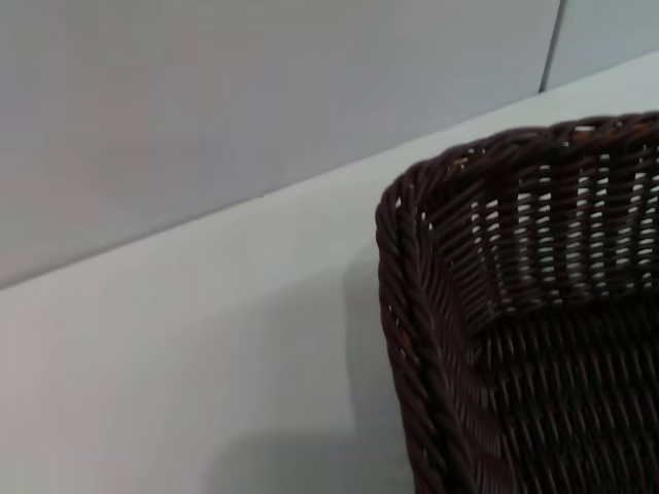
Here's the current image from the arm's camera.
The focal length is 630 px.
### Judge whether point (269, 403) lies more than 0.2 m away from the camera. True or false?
True.

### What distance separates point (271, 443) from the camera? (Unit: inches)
12.2 in, roughly.

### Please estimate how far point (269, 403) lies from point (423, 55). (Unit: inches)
8.6 in or so.

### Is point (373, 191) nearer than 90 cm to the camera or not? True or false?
True.

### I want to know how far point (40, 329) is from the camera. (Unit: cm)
36.0 cm from the camera.

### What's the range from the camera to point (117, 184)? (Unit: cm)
Approximately 34.7 cm.

